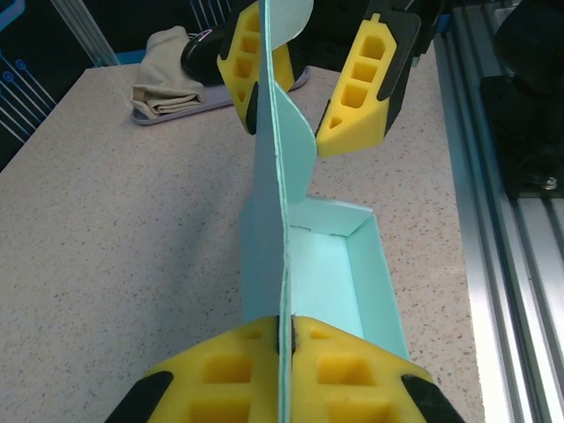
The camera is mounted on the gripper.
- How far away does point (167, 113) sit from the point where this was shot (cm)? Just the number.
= 55.1
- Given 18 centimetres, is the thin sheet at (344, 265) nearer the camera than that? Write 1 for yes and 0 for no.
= 0
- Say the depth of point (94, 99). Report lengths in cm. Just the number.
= 66.0
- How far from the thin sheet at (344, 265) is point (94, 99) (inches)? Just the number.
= 24.5
